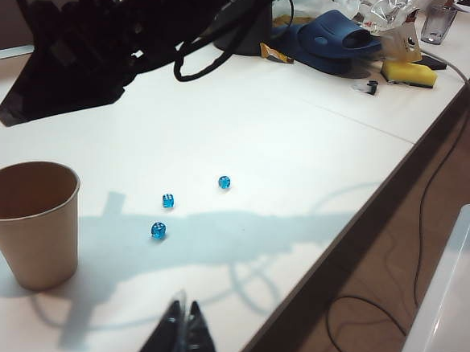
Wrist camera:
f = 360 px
Which way is the blue dice seen at [168, 202] from the gripper, left or right? Tell me briefly.
=> Going by the photo, left.
What's the remaining forward stroke to the blue dice seen at [168, 202]? Tell me briefly.
=> The blue dice seen at [168, 202]: 28 centimetres.
how far is the hand from the cup seen at [27, 221] at the finger tips
Tell me briefly.
=> approx 21 centimetres
